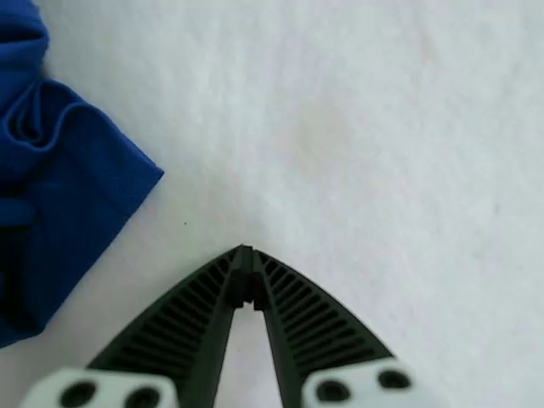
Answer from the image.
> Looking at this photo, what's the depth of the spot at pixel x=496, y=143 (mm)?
115 millimeters from the camera.
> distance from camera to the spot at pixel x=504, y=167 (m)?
The depth is 0.116 meters.
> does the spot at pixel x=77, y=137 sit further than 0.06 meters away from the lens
yes
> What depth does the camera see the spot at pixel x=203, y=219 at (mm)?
I'd say 128 millimeters.
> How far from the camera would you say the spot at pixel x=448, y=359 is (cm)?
12.5 centimeters or so.
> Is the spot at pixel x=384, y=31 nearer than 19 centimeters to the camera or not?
yes
